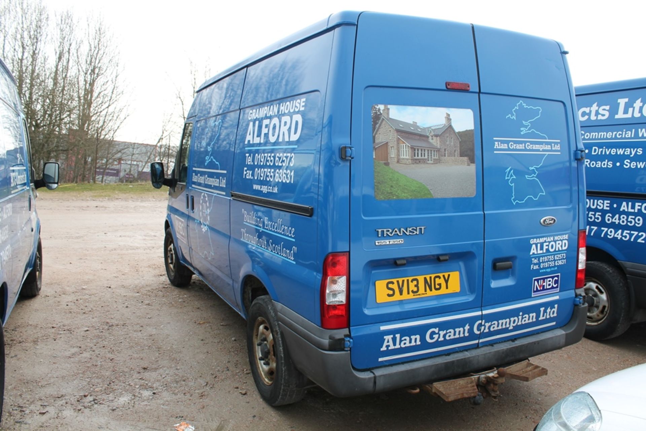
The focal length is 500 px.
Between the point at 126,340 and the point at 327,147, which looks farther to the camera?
the point at 126,340

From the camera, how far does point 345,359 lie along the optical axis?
9.19 ft

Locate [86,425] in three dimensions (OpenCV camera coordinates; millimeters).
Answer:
(-1561, 1384, 3305)

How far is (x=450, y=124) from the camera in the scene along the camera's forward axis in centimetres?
304

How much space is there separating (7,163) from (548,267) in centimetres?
407

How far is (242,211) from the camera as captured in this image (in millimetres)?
3889

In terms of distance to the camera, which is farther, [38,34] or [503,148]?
[38,34]

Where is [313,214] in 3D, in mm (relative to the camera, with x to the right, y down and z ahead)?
(-55, -4, 2879)

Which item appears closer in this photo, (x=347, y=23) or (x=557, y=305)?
(x=347, y=23)

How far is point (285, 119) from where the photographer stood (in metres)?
3.30

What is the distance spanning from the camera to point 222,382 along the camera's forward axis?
13.1 feet

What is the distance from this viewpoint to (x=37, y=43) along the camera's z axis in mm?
25562

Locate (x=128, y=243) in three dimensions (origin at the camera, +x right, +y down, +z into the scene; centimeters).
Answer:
(-384, 56, 988)

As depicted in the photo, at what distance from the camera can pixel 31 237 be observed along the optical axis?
5.38 metres

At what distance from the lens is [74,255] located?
861 centimetres

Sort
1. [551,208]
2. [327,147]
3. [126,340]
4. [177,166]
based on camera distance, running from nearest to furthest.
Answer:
[327,147], [551,208], [126,340], [177,166]

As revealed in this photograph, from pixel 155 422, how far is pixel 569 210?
3.20 meters

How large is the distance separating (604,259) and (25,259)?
18.6 feet

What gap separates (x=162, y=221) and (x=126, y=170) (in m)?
20.1

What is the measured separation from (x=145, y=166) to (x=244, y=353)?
94.3 feet

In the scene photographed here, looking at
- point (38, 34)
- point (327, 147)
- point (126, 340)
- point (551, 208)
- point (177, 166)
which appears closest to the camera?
point (327, 147)

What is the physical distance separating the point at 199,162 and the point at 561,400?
388cm

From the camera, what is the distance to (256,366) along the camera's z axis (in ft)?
12.3
